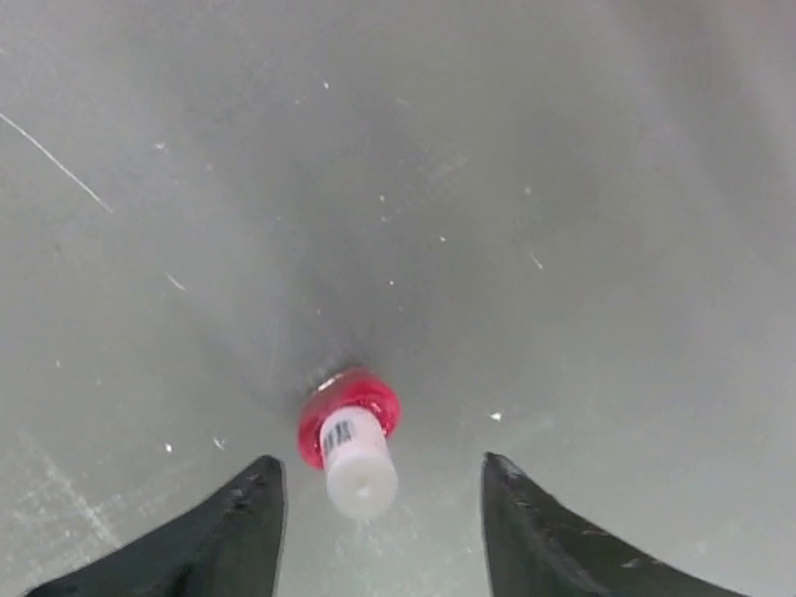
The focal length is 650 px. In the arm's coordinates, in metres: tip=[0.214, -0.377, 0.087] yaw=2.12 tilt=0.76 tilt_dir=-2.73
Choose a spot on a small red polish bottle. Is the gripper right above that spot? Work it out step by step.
Small red polish bottle: pixel (349, 441)
Where the gripper would land: (380, 470)
Error right in the picture ~ -0.008 m
Error up in the picture ~ 0.008 m
Picture right, in the arm's axes = (cos(yaw), sin(yaw)) = (cos(2.12), sin(2.12)) = (-0.522, 0.853)
Picture up, in the arm's axes = (-sin(yaw), cos(yaw)) = (-0.853, -0.522)
Move = error right * picture right + error up * picture up = -0.008 * (-0.522, 0.853) + 0.008 * (-0.853, -0.522) = (-0.003, -0.011) m
Target = tip + move = (0.214, -0.377) + (-0.003, -0.011) = (0.211, -0.388) m
Distance to move = sqrt((-0.003)**2 + (-0.011)**2) = 0.011 m
Lined up (within 0.02 m)? 0.011 < 0.02, so yes
